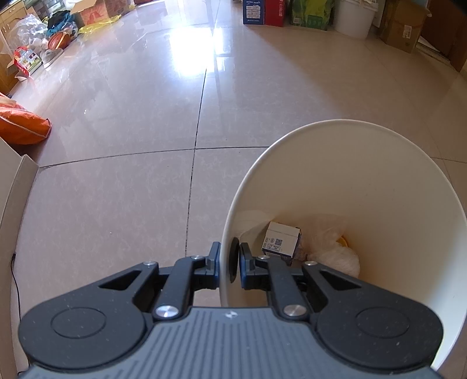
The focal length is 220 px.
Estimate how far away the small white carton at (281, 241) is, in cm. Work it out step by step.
Actual size ≈ 4.2 cm
Edges: (264, 236), (298, 247)
Size in pixels = √((298 − 264)² + (247 − 236)²) = 36 px
Depth = focal length × actual size / size in pixels = 220 × 4.2 / 36 = 25.7 cm
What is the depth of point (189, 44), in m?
0.732
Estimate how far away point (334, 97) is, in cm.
55.9
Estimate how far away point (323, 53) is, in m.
0.691
